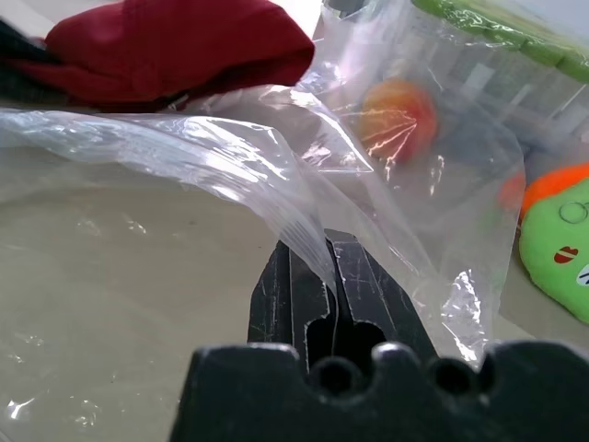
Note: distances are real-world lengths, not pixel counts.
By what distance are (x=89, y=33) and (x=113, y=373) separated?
0.167 m

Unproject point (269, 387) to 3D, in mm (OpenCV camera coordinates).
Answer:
(-3, 25, 53)

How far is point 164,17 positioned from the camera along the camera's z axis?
0.176m

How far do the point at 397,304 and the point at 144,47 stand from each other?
183 millimetres

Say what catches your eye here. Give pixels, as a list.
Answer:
- film [167,157]

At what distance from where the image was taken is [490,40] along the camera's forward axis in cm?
24.8

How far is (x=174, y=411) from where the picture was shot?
122 millimetres

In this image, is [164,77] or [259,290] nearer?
[259,290]

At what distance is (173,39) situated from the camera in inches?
7.05

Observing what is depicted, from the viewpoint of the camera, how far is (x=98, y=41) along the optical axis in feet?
0.608

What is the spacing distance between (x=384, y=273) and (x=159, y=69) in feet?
0.567

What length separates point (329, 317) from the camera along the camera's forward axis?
0.065 metres

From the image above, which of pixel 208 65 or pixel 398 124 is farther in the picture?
pixel 398 124

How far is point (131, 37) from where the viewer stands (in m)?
0.183

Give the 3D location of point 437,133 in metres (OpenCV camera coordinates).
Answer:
(0.114, -0.067, 0.279)

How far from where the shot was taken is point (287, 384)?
0.054 m

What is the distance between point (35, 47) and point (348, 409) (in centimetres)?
22.5

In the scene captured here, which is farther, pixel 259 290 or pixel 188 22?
pixel 188 22
